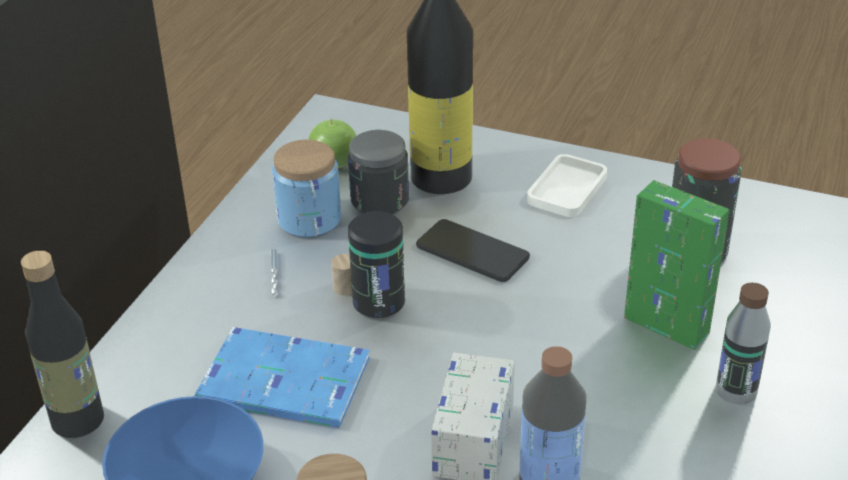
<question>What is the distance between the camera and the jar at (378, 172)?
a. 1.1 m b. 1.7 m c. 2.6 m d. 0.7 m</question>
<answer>b</answer>
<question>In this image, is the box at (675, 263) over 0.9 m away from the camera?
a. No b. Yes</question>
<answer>b</answer>
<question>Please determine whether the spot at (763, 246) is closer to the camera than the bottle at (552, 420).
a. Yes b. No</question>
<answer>b</answer>
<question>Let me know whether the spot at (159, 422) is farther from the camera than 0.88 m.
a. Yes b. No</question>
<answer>a</answer>
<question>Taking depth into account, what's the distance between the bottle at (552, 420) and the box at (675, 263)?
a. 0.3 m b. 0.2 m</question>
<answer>a</answer>
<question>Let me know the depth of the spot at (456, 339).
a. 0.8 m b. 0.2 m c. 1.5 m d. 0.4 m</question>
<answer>c</answer>
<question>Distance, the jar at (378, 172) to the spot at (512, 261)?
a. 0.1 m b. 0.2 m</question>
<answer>b</answer>
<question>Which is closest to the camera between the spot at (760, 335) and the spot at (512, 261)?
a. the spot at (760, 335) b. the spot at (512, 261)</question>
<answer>a</answer>
